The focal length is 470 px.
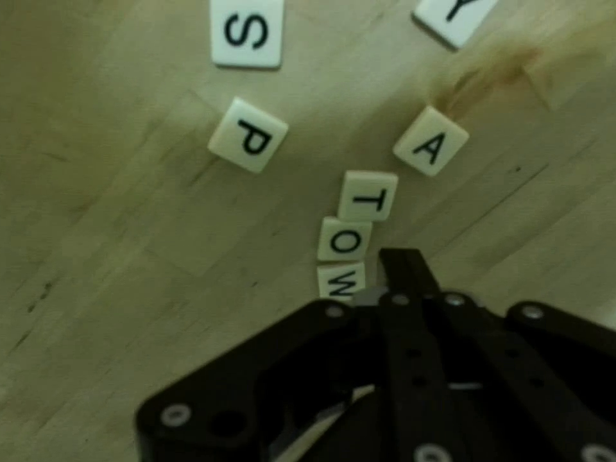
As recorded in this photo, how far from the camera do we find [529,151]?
6.59 inches

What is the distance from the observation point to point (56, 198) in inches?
5.88

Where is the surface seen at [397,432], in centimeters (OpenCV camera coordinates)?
(1.4, 3.1, 7.2)

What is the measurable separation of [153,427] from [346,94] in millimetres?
105

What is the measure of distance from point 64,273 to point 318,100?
0.108 meters

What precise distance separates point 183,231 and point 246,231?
2.2 cm

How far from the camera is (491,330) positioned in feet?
0.352

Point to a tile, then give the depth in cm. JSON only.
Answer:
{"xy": [430, 141], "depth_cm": 15.4}

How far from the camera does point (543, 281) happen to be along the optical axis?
0.212 m

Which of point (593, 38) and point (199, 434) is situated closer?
point (199, 434)

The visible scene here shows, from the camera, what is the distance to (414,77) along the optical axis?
0.472ft

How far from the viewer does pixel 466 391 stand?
0.095 meters

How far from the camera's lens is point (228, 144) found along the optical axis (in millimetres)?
144

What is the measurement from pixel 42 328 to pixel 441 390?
0.159m

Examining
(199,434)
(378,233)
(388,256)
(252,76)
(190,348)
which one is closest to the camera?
(199,434)

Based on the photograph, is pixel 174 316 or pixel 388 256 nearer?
pixel 388 256

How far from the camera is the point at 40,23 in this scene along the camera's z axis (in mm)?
119

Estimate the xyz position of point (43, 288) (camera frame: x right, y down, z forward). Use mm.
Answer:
(-95, 21, 170)
